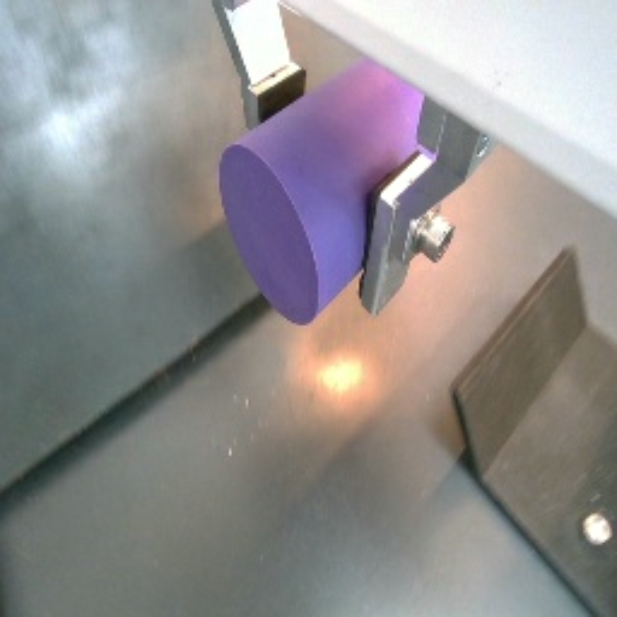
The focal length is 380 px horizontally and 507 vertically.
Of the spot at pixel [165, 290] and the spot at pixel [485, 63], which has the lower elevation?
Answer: It's the spot at pixel [165, 290].
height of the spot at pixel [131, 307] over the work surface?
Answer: Its height is 0.032 m.
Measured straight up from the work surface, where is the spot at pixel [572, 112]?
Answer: Its height is 0.166 m.
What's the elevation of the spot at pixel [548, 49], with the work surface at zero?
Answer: Its height is 0.170 m.
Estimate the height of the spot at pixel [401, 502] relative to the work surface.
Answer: Its height is 0.000 m.
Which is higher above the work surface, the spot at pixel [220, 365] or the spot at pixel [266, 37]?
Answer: The spot at pixel [266, 37] is higher.
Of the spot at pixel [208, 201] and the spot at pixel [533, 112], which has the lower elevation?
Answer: The spot at pixel [208, 201] is lower.
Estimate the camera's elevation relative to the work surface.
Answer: The camera is at 0.194 m.
